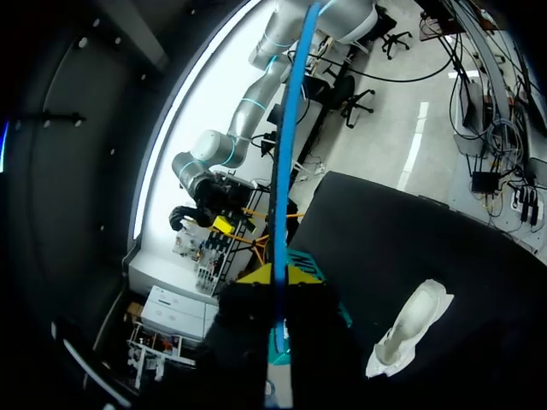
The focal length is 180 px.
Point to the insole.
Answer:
(416,318)

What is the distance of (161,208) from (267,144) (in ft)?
7.394

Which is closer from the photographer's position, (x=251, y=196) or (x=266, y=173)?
(x=251, y=196)

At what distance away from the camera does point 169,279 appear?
280.2 cm

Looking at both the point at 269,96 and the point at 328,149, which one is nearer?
the point at 269,96

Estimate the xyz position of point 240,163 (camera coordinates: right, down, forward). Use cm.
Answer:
(-12.8, -13.5, 62.2)

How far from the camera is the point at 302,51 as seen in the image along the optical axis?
2.38 inches

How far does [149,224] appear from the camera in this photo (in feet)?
9.442

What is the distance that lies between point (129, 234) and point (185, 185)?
3221 mm

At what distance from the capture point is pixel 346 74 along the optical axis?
268.3cm

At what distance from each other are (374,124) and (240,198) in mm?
2116

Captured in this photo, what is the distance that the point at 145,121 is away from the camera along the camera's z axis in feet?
6.870

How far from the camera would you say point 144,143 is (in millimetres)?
2183

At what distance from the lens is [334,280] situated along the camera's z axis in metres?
0.580

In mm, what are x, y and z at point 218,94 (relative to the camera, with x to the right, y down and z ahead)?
(-984, -1809, 2539)

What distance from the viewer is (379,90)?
176.4cm

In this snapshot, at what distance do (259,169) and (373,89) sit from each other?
2262 millimetres

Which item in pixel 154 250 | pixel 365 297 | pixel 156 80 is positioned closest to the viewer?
pixel 365 297
